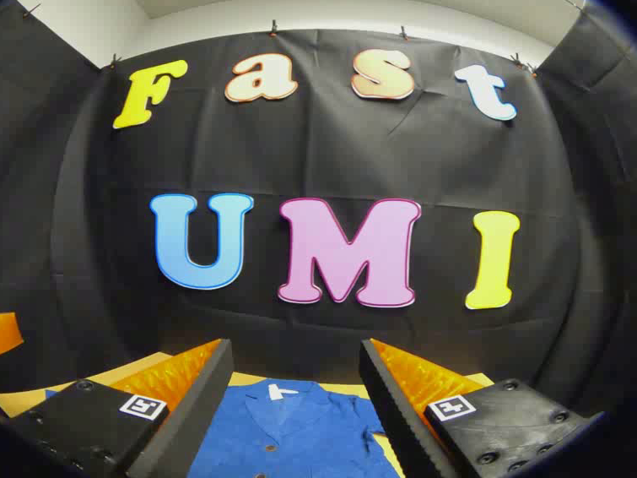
Input: From where the camera sits, does the point at (377, 172) lie nearer than the point at (365, 420)?
Output: No.
Input: Tell me how far into the scene the point at (415, 35) sits, measured from the camera. Measure in mm. Roughly is fine. Spell it out.
Output: Seven hundred eighty-nine millimetres.
Input: What's the 3D distance the point at (377, 172) to the point at (229, 225)? Measure in mm. Roughly is fine. Spell it out.
Output: Four hundred forty-eight millimetres.
Input: Depth reading at the point at (423, 46)? Measure in mm. Roughly is fine. Spell it out.
Output: Seven hundred fifty-three millimetres.
